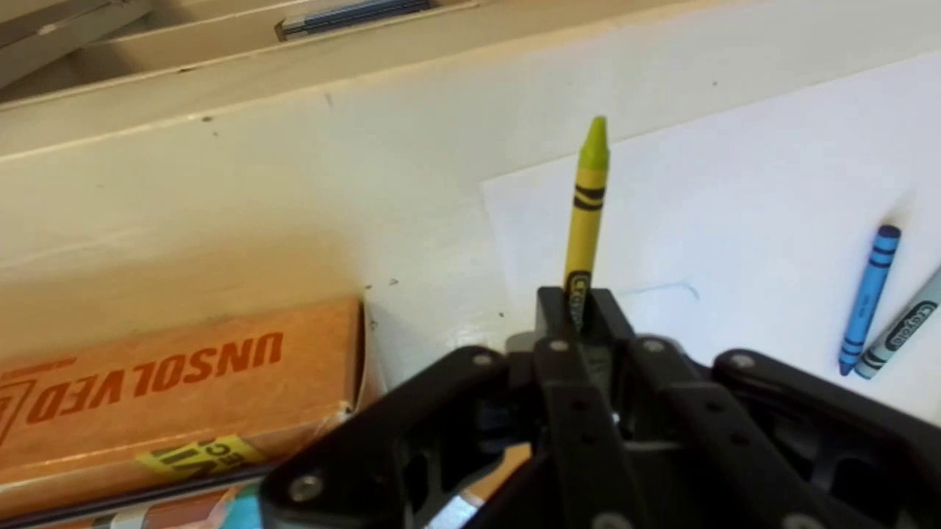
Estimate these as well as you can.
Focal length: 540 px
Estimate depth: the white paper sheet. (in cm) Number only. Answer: 20.5
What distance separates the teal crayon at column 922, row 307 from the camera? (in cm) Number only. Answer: 24.2
